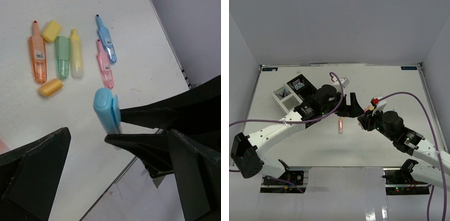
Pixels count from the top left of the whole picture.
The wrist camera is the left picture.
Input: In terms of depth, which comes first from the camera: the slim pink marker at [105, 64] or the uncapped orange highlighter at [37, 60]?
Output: the uncapped orange highlighter
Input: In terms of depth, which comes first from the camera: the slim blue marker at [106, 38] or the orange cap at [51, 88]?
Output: the orange cap
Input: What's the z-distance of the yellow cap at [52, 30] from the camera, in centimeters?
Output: 34.1 centimeters
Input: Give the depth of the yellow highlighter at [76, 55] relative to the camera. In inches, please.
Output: 14.6 inches
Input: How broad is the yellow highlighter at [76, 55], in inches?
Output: 0.9 inches
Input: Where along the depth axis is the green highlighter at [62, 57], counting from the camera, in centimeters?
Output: 35.5 centimeters
